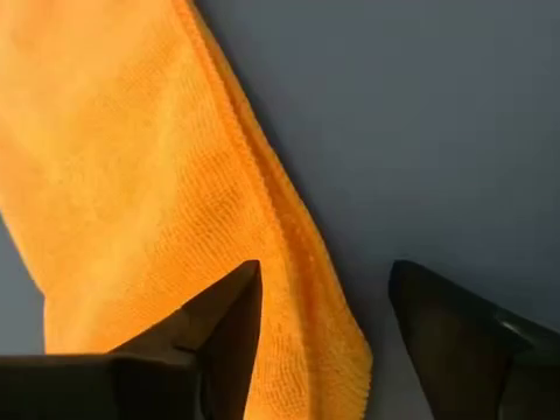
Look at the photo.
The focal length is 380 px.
Prompt: If the hand keeps moving straight where it points, how far until the fingertips are level with the cloth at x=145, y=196?
A: 37 millimetres
B: 59 millimetres
C: 24 millimetres
D: 15 millimetres
Response: A

Prompt: How far does the cloth sit to either side of the jaws?
A: left 65 millimetres
B: right 65 millimetres
Response: A

Prompt: Along the hand's up/down axis, how far is the cloth from the gripper's pointing line? A rough figure will do.
Response: up 14 millimetres

